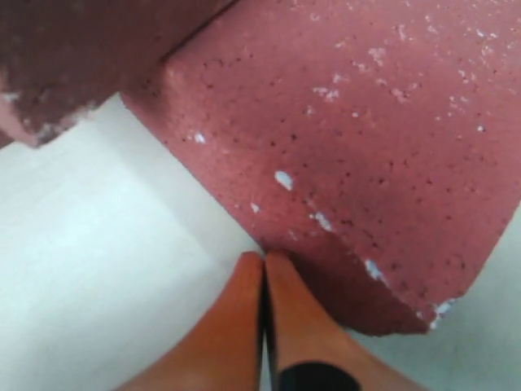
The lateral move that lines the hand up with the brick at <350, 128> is 2.3 cm right.
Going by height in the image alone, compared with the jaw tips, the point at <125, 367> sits lower.
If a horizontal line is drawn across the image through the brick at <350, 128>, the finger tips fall below it.
